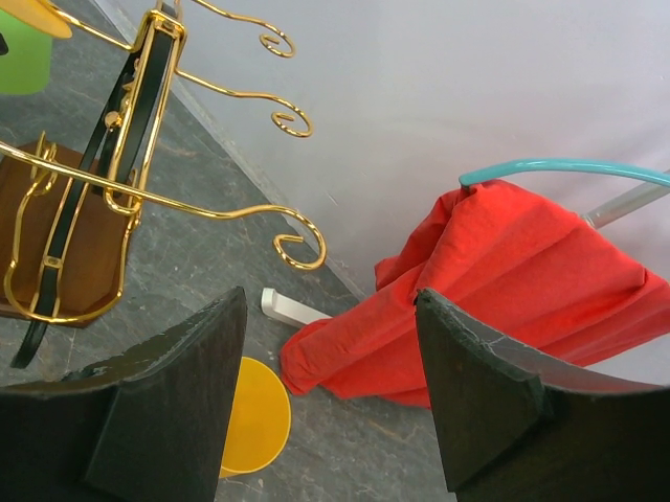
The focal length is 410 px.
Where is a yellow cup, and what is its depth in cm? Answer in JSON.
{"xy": [259, 428], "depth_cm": 33.9}
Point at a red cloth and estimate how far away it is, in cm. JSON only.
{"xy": [517, 260], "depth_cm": 36.6}
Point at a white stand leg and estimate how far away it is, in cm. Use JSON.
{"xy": [277, 305], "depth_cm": 56.1}
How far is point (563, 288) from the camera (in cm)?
39.6
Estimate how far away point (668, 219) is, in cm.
47.7
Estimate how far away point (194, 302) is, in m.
0.505
